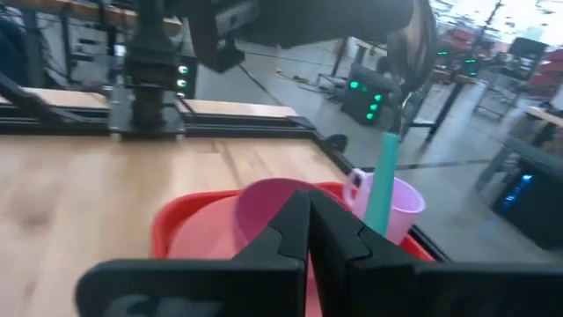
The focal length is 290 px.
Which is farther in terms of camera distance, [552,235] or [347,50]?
[347,50]

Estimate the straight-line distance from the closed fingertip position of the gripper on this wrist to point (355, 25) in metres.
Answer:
0.140

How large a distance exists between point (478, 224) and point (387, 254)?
2.738 metres

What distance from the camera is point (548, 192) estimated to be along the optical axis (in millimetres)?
2188

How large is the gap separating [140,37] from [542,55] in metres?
4.228

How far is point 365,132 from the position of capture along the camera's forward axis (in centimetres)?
333.6

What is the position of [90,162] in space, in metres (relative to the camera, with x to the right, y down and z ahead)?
(-0.291, 0.009, 0.428)

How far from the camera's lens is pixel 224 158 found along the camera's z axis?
1.752 feet

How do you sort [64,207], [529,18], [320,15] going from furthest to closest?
[529,18], [64,207], [320,15]

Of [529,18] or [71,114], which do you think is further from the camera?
[529,18]

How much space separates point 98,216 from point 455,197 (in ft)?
9.338

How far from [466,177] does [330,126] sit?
154.2 centimetres

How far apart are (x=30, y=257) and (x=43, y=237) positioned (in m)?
0.027

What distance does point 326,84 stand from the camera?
13.974 ft

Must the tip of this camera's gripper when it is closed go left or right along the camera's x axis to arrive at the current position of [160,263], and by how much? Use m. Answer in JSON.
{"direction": "left", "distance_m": 0.025}

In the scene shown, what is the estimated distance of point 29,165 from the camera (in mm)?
392

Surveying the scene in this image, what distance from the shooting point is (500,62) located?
3.470 m

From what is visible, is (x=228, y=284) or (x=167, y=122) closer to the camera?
(x=228, y=284)

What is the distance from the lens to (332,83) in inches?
168.09

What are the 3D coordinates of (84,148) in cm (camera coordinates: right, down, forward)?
(-31.9, -1.3, 45.6)

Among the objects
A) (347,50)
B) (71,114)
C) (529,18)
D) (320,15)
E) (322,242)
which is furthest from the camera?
(347,50)

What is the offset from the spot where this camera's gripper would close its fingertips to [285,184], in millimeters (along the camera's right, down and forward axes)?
(-5, 18, 257)

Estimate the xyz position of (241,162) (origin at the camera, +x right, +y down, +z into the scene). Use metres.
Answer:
(-0.075, 0.011, 0.536)

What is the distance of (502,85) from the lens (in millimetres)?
3472

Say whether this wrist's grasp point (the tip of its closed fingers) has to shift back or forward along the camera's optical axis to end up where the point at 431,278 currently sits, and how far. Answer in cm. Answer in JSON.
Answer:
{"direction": "back", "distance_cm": 7.5}

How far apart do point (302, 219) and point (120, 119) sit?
0.527 m

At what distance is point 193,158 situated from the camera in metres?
0.508
